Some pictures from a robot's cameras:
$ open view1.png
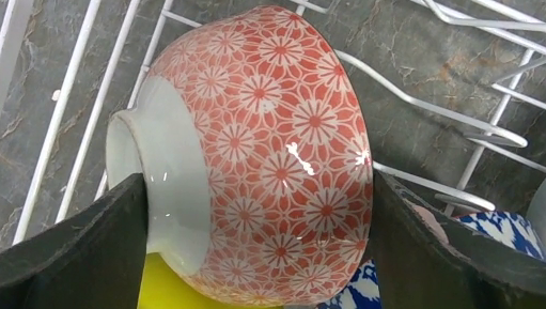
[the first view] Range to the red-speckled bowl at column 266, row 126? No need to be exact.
Approximately 13 centimetres.
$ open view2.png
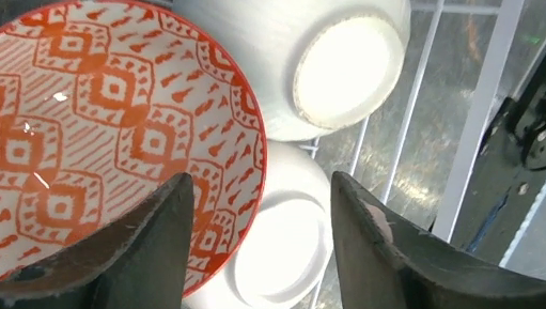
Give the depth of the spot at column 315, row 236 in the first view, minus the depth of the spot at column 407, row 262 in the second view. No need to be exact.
6 centimetres.
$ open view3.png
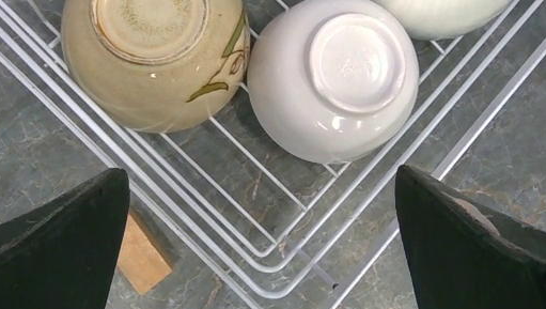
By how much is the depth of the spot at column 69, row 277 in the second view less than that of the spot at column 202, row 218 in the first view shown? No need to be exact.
6 centimetres.
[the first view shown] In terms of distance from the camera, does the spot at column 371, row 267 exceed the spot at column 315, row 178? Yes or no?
Yes.
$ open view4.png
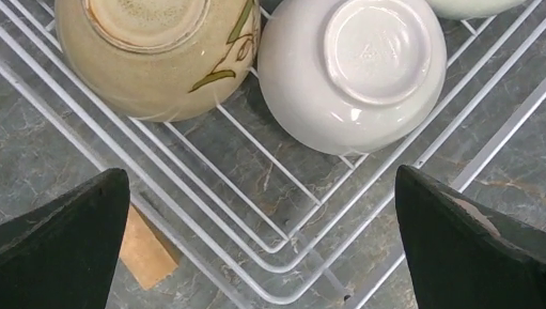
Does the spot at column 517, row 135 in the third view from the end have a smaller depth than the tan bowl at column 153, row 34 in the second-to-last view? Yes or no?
No.
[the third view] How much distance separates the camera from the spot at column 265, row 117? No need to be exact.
Approximately 28 centimetres.
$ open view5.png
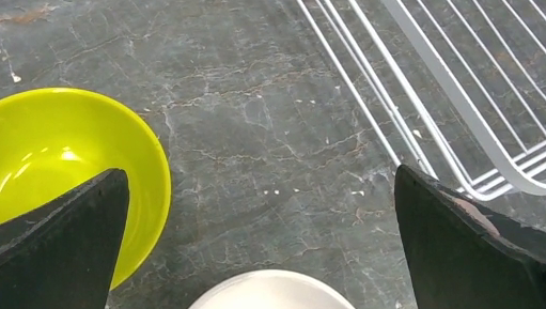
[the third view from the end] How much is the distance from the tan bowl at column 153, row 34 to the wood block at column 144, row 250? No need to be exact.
Approximately 14 centimetres.
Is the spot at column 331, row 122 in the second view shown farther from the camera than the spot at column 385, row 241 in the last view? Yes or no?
No.
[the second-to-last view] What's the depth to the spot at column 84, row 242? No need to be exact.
Approximately 11 centimetres.
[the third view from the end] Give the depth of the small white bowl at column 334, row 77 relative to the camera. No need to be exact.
Approximately 26 centimetres.
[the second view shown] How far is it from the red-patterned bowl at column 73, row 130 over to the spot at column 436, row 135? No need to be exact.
Approximately 29 centimetres.
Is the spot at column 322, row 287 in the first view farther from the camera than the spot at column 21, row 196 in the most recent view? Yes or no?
No.
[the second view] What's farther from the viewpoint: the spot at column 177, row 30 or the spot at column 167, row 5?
The spot at column 167, row 5.
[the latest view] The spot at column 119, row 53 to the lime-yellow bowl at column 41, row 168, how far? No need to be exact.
Approximately 10 centimetres.
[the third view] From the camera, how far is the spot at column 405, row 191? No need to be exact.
Approximately 14 centimetres.
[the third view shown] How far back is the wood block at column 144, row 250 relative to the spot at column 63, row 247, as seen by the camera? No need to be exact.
Approximately 19 centimetres.
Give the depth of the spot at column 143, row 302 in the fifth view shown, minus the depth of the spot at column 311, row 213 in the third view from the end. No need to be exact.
-7 centimetres.
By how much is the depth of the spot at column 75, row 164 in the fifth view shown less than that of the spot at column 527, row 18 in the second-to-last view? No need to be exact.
5 centimetres.
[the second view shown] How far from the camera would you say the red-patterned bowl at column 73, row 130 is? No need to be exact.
Approximately 18 centimetres.
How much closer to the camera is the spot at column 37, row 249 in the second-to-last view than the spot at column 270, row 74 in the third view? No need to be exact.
18 centimetres.
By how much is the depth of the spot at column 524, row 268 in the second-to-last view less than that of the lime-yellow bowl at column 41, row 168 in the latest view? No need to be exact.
18 centimetres.
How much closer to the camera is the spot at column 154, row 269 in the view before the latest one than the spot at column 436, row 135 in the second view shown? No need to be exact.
10 centimetres.
